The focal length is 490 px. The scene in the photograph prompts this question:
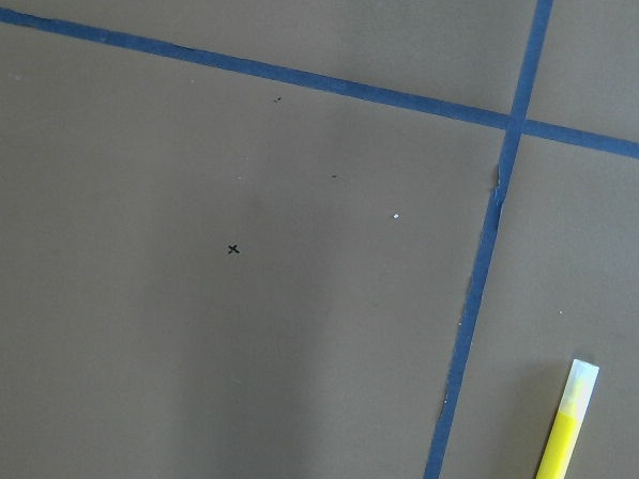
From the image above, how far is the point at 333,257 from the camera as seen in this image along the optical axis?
0.337m

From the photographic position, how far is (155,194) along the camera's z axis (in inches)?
13.49

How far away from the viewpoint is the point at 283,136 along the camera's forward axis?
338mm

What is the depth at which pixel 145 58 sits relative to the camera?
1.124 feet

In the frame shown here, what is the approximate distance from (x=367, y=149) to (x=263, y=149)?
0.232 feet

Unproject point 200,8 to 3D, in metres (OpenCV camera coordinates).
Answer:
(-0.082, -0.160, 0.340)

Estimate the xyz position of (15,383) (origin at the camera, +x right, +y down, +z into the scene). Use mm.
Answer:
(-215, 102, 348)

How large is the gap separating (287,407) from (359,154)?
0.591 ft

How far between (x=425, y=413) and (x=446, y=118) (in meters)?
0.200

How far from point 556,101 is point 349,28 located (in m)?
0.146

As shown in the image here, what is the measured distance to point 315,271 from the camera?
0.338 meters

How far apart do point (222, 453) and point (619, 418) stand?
269mm

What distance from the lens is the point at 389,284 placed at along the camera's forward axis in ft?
1.101

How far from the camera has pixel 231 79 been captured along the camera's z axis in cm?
34.0

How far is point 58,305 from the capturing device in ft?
1.137

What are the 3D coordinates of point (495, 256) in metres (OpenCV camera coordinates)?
(0.118, 0.011, 0.332)

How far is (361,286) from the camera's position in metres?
0.336

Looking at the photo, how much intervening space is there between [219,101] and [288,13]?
0.076 m
